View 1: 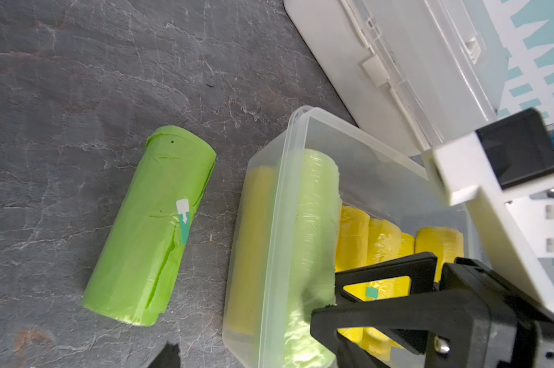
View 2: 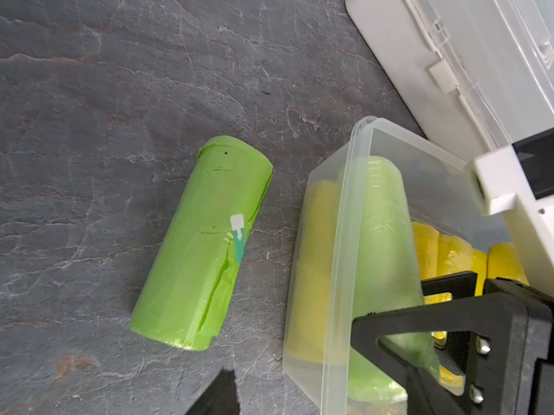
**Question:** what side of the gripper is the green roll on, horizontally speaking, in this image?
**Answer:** left

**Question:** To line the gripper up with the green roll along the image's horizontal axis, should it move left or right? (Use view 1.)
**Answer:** left

